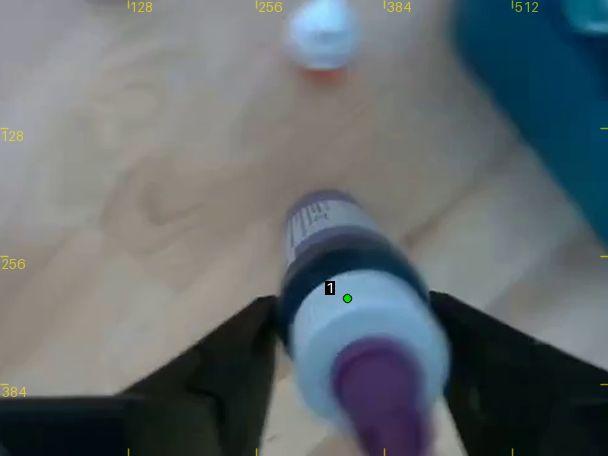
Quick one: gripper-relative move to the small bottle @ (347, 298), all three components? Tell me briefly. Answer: That's 0.3 cm to the left, 2.1 cm up and 3.4 cm back.
